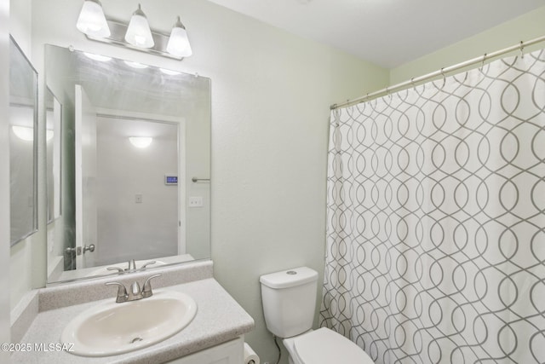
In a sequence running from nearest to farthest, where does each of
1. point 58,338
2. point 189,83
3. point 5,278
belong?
point 5,278
point 58,338
point 189,83

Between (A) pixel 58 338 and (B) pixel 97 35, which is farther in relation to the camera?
(B) pixel 97 35

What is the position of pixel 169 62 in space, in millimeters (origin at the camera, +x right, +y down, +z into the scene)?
(-551, -635, 1334)

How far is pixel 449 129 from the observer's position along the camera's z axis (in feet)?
4.13

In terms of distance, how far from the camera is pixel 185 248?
140cm

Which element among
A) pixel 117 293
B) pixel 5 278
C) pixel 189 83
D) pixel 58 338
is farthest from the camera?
pixel 189 83

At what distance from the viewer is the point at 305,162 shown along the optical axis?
181cm

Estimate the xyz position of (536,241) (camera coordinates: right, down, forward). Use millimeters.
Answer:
(1057, 239, 1004)

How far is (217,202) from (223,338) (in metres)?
0.73

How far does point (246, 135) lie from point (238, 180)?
0.28 m

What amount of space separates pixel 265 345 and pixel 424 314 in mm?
993

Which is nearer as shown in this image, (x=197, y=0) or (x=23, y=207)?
(x=23, y=207)

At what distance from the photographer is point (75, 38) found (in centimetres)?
113

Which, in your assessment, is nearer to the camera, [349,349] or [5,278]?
[5,278]

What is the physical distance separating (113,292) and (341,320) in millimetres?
1478

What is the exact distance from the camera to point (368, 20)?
158cm

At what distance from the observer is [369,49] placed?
6.37 ft

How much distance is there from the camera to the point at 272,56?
1645 millimetres

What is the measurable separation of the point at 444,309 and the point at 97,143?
1918mm

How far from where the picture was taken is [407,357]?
4.73 feet

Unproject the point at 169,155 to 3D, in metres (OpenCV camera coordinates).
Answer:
(-0.56, -0.14, 1.36)

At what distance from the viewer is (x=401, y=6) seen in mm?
1450

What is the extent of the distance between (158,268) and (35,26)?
120cm
